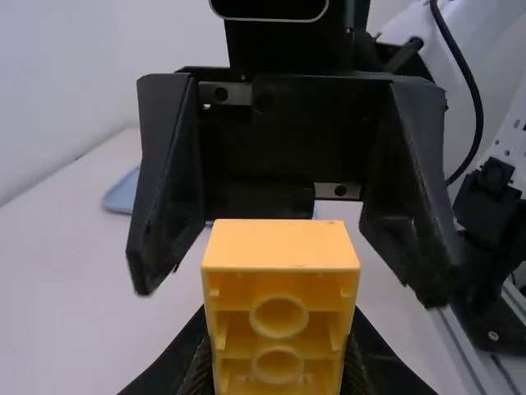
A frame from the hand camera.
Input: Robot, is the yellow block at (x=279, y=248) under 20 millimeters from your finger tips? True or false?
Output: false
